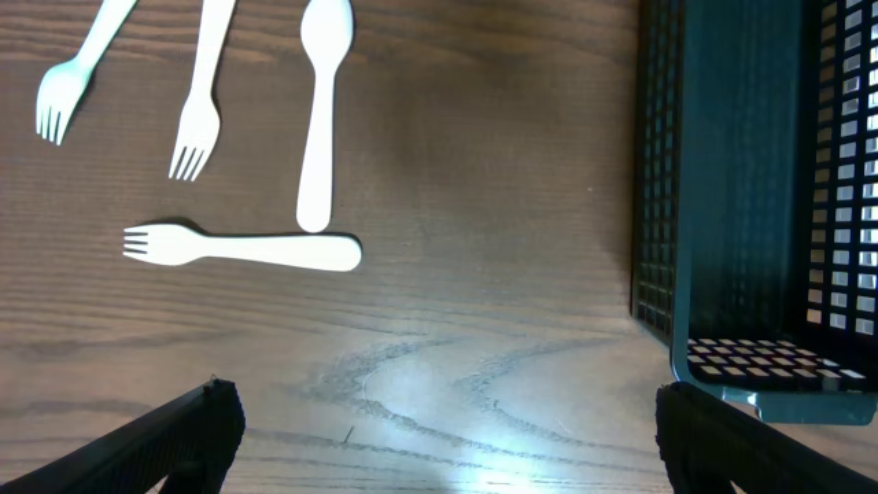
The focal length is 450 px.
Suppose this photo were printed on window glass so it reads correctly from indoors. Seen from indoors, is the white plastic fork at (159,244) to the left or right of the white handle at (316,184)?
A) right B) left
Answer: B) left
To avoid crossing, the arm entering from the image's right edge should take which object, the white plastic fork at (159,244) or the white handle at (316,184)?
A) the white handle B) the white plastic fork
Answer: A) the white handle
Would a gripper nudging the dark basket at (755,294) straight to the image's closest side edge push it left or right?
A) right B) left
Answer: A) right
